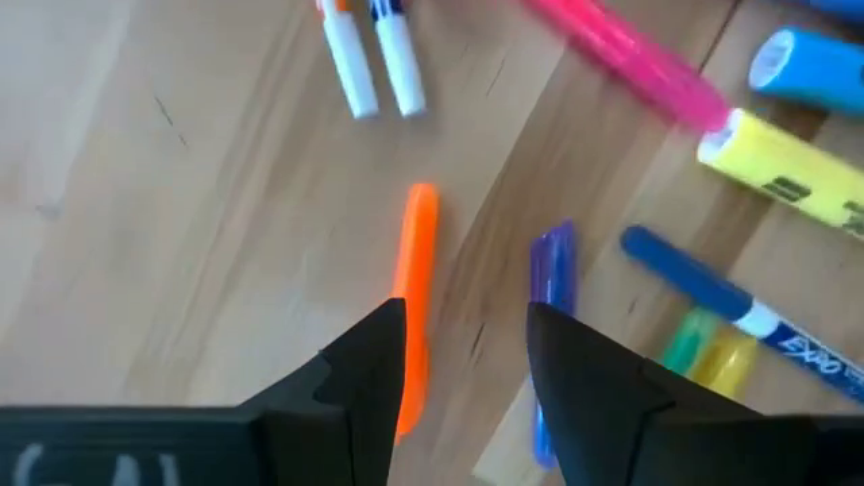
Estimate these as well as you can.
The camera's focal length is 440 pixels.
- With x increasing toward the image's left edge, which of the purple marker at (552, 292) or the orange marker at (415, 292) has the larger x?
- the orange marker
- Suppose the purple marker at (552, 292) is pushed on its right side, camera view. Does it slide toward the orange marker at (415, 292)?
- yes
